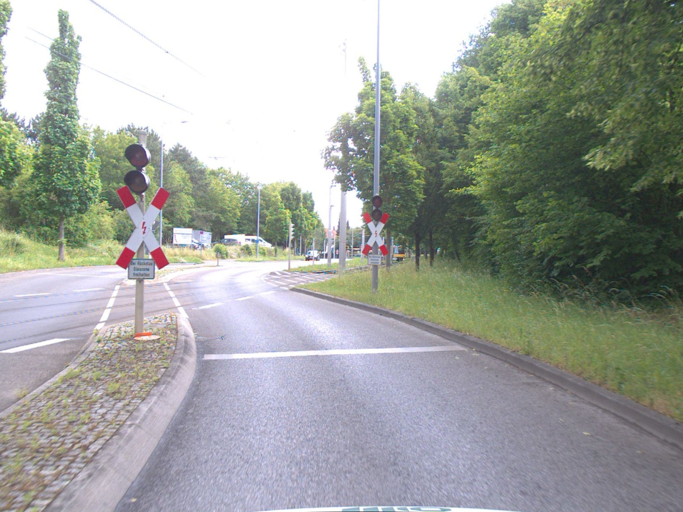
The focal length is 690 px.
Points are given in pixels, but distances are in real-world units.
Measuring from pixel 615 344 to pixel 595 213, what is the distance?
6.15 meters

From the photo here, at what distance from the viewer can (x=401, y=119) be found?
29.3m

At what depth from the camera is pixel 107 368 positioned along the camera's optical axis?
818 centimetres

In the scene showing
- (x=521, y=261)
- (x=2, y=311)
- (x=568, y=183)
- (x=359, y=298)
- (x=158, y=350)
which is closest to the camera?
(x=158, y=350)

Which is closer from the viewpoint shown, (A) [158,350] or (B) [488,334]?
(A) [158,350]

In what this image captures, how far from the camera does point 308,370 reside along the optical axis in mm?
8805

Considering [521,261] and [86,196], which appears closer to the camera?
[521,261]

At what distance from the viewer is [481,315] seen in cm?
1353

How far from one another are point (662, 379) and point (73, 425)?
18.4 ft

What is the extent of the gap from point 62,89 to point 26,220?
14137 millimetres

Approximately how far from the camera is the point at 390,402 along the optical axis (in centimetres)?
693

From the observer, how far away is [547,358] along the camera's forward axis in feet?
29.2

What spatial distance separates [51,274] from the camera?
31219 mm

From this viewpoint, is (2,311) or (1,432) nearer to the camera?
(1,432)

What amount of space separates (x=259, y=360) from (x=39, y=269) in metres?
27.0

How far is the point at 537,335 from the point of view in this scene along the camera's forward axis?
10894mm

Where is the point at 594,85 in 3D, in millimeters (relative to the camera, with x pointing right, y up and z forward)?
(2885, 1859, 7773)

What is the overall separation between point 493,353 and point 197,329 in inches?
245

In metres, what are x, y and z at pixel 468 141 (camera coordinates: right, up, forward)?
(6.19, 5.29, 33.22)

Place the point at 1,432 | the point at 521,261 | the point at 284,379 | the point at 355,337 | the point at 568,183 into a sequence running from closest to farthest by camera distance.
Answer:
the point at 1,432
the point at 284,379
the point at 355,337
the point at 568,183
the point at 521,261

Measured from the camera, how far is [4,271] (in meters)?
28.7

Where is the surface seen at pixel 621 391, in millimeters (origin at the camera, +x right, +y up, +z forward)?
(2797, -1293, 6820)

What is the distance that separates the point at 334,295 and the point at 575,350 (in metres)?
13.6
